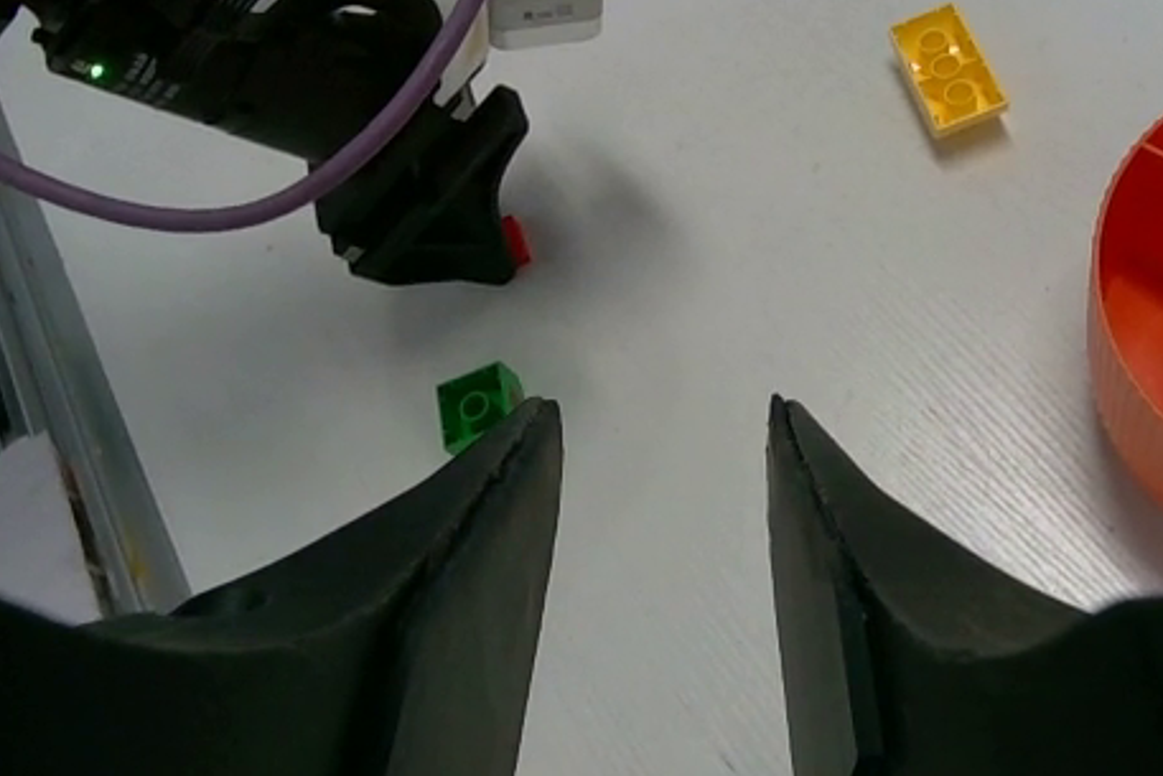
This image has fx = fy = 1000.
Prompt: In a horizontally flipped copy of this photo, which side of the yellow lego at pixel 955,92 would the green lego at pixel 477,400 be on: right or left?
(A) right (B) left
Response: (A) right

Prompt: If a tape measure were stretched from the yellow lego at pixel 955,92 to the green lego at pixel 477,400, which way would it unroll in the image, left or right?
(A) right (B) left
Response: (B) left

